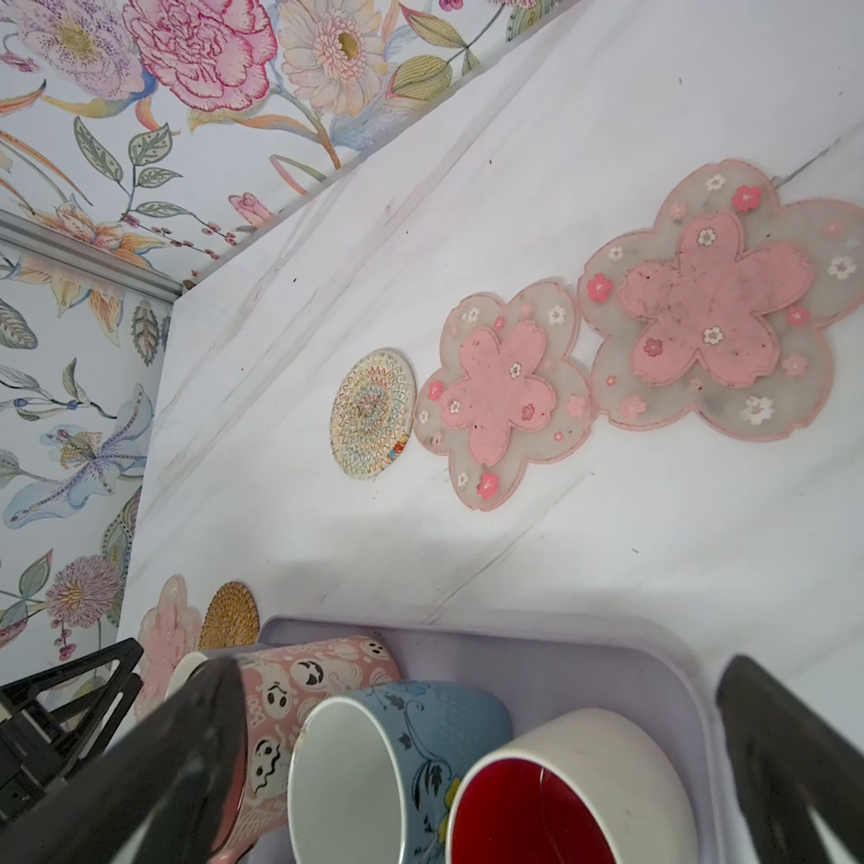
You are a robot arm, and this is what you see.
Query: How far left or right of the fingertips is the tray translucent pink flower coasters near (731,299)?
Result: Right by 5.6 in
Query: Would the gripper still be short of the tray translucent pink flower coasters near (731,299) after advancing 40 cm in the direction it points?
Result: No
